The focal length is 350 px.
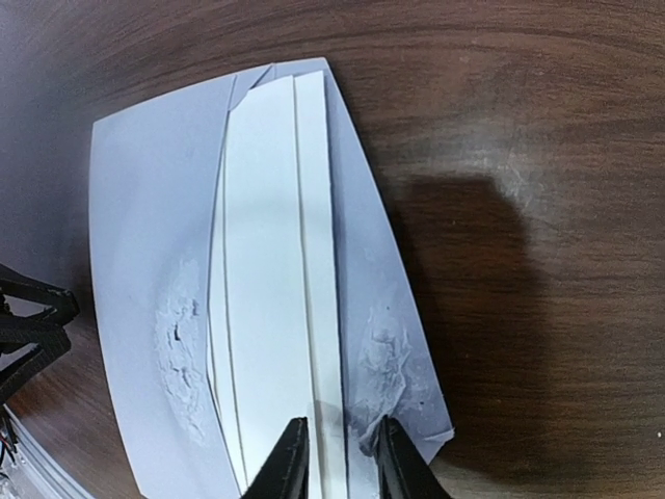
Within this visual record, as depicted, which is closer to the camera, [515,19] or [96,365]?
[515,19]

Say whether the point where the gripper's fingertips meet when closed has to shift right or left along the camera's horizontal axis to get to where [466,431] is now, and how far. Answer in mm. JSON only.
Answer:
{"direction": "right", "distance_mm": 38}

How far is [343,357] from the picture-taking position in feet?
0.333

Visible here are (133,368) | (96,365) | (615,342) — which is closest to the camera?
(615,342)

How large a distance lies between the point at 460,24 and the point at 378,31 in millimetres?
25

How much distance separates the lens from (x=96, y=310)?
152 mm

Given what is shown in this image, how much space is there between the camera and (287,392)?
0.109 metres

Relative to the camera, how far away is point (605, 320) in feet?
0.251

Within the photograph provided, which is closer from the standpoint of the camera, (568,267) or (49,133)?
(568,267)

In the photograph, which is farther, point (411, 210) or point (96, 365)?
point (96, 365)

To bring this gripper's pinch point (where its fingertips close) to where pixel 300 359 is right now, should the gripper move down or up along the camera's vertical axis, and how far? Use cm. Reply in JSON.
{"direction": "up", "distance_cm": 2.0}

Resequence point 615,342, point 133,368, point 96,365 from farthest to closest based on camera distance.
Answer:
point 96,365 > point 133,368 > point 615,342

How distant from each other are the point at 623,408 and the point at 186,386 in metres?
0.158

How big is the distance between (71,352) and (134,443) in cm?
7.5

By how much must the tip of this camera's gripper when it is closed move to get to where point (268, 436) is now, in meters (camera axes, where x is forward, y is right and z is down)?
(0.021, -0.027, 0.013)

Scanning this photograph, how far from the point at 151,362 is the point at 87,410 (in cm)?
10.8

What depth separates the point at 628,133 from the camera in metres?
0.070

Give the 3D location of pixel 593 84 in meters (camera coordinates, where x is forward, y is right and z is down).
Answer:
(0.073, 0.071, -0.045)

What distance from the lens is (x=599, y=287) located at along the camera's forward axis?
77 millimetres

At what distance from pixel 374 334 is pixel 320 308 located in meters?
0.018

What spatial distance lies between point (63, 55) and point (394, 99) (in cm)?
23.6

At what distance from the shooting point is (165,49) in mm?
127

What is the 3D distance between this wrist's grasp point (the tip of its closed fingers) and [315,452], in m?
0.022

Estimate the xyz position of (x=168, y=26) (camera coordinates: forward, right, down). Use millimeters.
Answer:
(126, -77, -101)

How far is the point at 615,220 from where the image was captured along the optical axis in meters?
0.074

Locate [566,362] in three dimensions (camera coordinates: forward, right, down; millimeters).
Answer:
(81, 64, 32)

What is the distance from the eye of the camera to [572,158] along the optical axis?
0.078m
